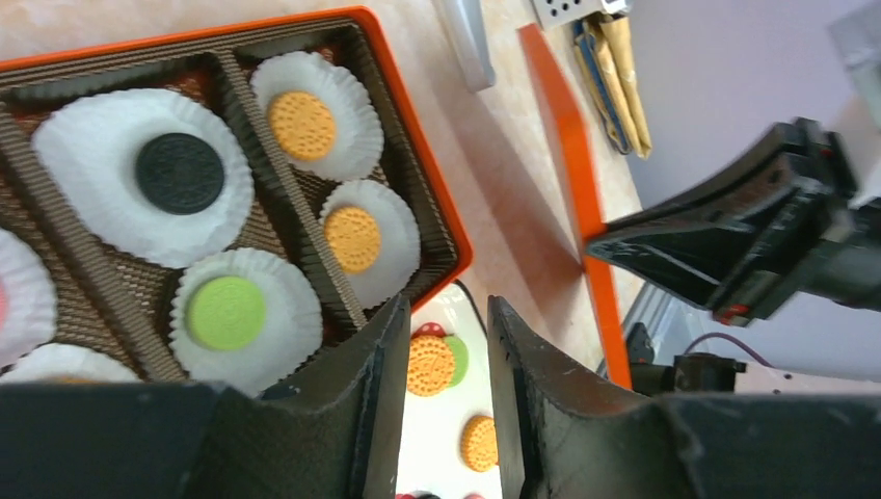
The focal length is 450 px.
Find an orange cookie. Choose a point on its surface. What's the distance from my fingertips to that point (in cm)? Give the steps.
Where the fingertips would meet: at (447, 308), depth ≈ 14.9 cm
Orange cookie: at (432, 361), depth ≈ 36.5 cm
Ahead = object depth − fingertip depth = 36.5 − 14.9 = 21.6 cm
Right of the fingertips ≈ -1.2 cm
Down from the fingertips ≈ 7.1 cm
Total distance = √(ahead² + right² + down²) = √(21.6² + (-1.2)² + 7.1²) = 22.8 cm
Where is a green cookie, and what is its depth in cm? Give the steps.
Location: (454, 342)
Edge pixels: (455, 336), (459, 383)
Size in pixels = √((459 − 455)² + (383 − 336)²) = 47 px
Physical size ≈ 4.2 cm
Depth = focal length × physical size ÷ size in pixels = 450 × 4.2 ÷ 47 = 40.2 cm
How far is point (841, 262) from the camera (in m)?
0.217
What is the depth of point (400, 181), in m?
0.355
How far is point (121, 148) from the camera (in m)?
0.235
